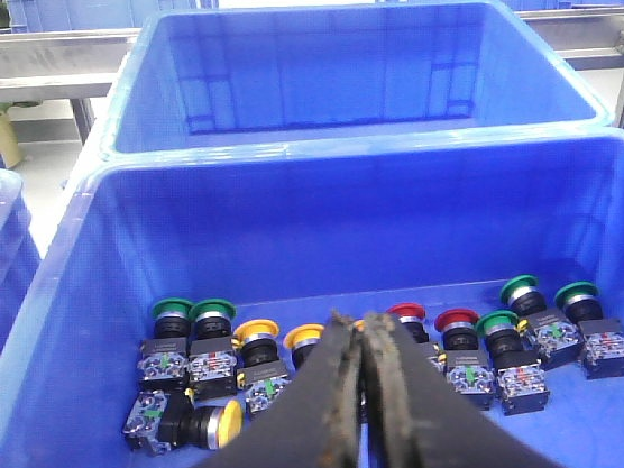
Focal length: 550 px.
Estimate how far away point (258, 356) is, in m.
0.436
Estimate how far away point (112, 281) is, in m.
0.399
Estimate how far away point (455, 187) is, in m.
0.454
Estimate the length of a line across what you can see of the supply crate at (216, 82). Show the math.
Physical size ≈ 43.0 cm
Edges: (114, 90), (564, 62)
Apparent size = sqrt((564 - 114)^2 + (90 - 62)^2) = 451 px
